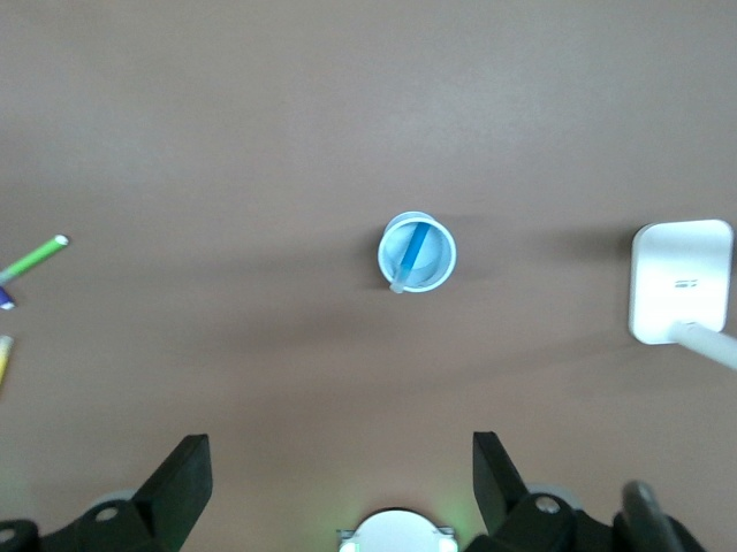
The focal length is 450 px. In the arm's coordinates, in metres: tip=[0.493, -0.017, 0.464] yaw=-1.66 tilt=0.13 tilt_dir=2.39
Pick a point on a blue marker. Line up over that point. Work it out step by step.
Blue marker: at (405, 267)
Where the gripper would land: (384, 259)
Error right in the picture ≈ 0.025 m
Error up in the picture ≈ -0.011 m
Picture right, in the arm's axes = (cos(yaw), sin(yaw)) = (cos(-1.66), sin(-1.66)) = (-0.089, -0.996)
Picture up, in the arm's axes = (-sin(yaw), cos(yaw)) = (0.996, -0.089)
Move = error right × picture right + error up × picture up = 0.025 × (-0.089, -0.996) + (-0.011) × (0.996, -0.089) = (-0.013, -0.024) m
New position = tip + move = (0.493, -0.017) + (-0.013, -0.024) = (0.480, -0.041) m
Length of the move = √((-0.013)² + (-0.024)²) = 0.027 m
Lined up before moving (within 0.02 m)? 0.027 ≥ 0.02, so no
